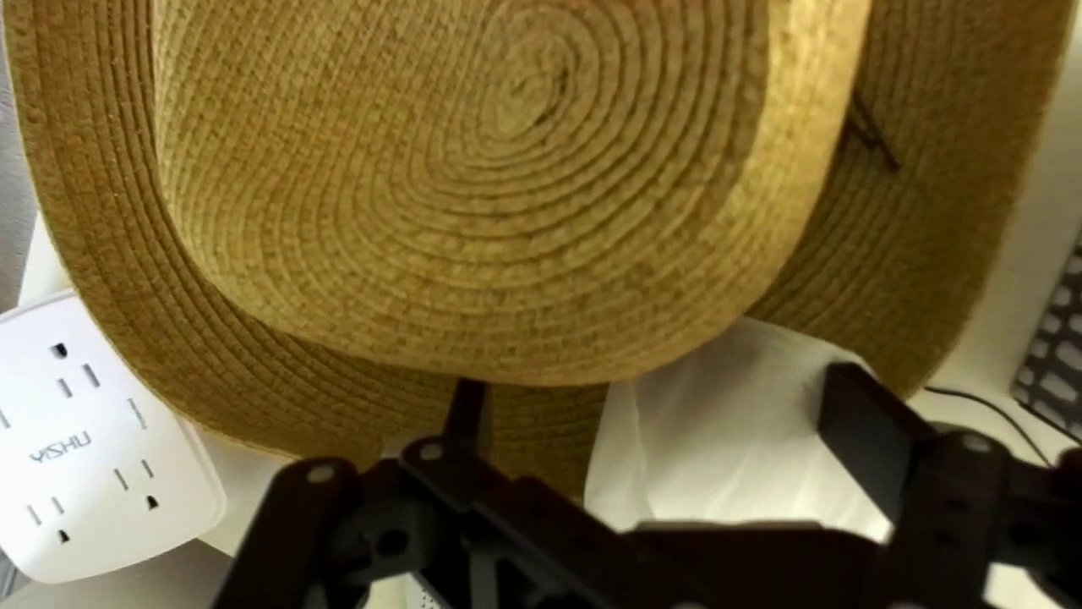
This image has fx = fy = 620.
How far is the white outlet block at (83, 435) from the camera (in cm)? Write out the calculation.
True size ≈ 10.3 cm
Endpoints: (39, 302), (127, 565)
Size in pixels = √((127 − 39)² + (565 − 302)²) = 277 px
Distance = focal length × true size / size in pixels = 620 × 10.3 / 277 = 23.1 cm
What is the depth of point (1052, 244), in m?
0.196
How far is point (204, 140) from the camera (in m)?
0.146
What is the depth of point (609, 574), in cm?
7.7
